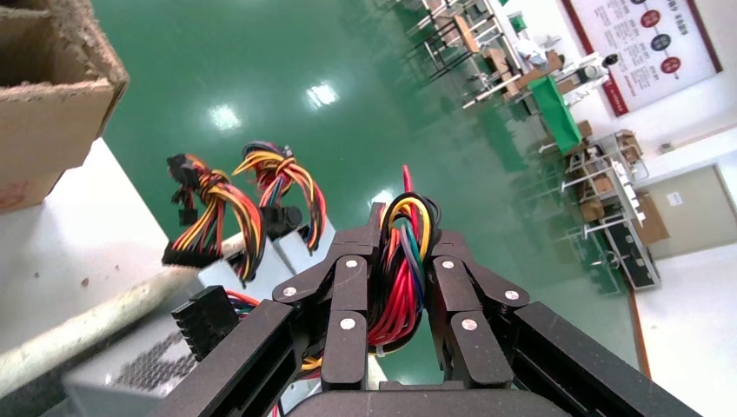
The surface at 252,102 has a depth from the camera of 1.84 metres.
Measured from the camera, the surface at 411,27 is 3.68 metres away.
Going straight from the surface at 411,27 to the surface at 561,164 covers 3.80 metres.
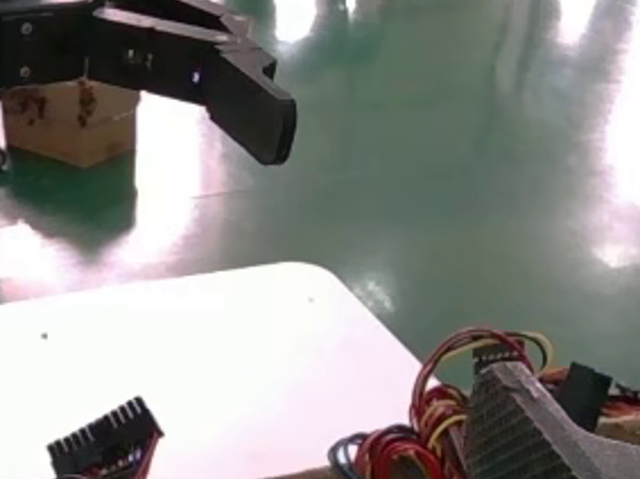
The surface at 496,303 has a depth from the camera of 2.38 metres.
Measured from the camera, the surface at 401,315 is 2.30 metres away.
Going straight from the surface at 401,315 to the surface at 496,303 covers 0.23 metres.
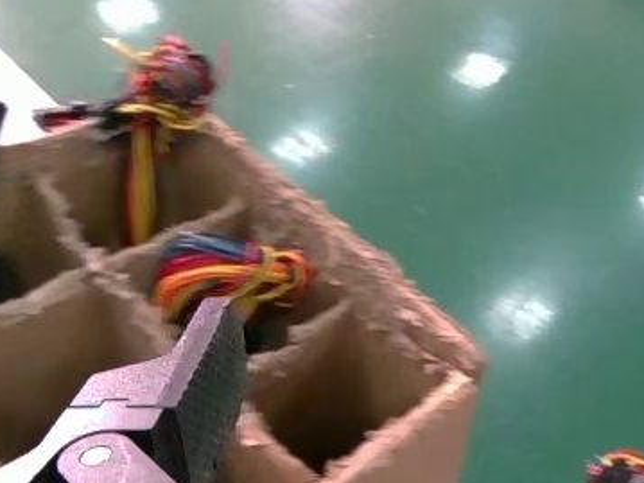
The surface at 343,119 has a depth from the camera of 1.96 metres.
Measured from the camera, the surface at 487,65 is 2.26 metres away.
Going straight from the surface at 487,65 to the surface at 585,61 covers 0.39 metres.
